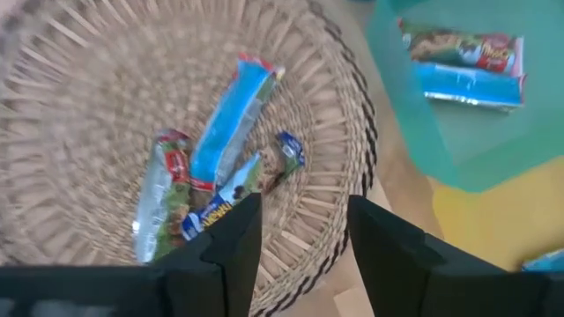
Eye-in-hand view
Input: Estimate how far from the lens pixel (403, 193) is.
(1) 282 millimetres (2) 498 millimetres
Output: 1
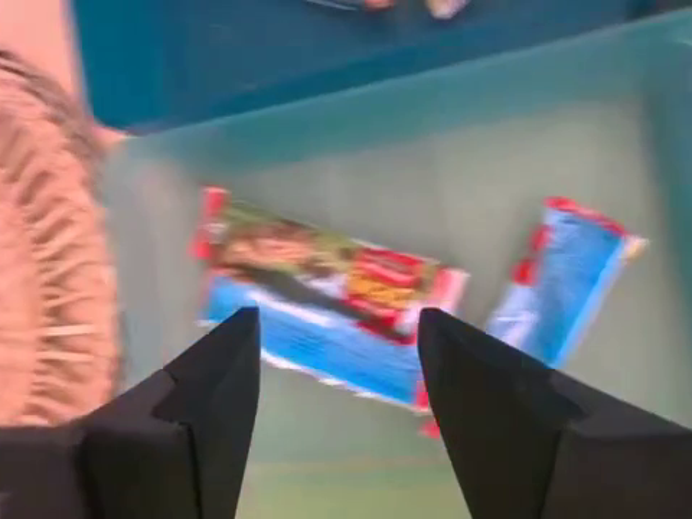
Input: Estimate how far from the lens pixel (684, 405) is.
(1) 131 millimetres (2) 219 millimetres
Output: 2
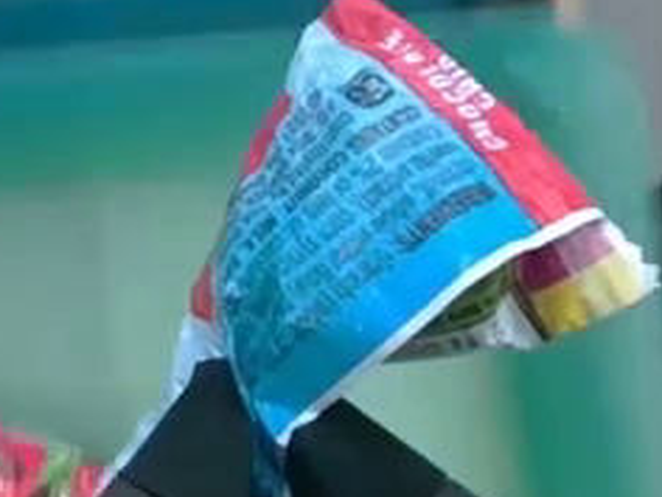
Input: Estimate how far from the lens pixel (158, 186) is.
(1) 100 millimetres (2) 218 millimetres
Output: 2
